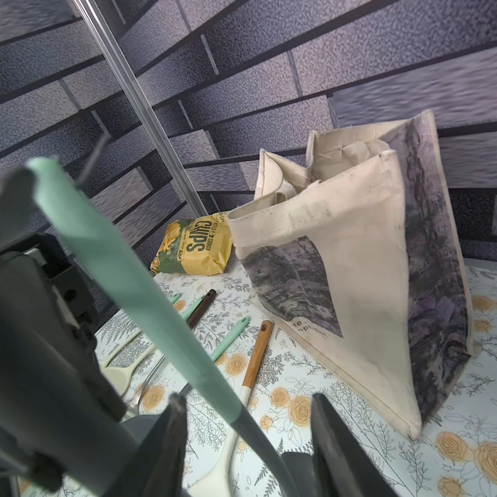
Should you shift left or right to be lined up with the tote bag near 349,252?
Right.
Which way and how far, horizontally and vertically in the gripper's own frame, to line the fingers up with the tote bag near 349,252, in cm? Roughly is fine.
11 cm right, 4 cm down.
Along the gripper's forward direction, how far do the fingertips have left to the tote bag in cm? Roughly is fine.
19 cm.
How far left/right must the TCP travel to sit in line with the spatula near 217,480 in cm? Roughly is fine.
4 cm left.
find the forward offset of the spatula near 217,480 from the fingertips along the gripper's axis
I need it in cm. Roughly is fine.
15 cm.
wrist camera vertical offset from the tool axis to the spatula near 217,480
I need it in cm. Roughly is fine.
35 cm down.
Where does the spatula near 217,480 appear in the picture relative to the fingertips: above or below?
Below.
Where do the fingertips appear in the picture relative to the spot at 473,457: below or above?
Above.
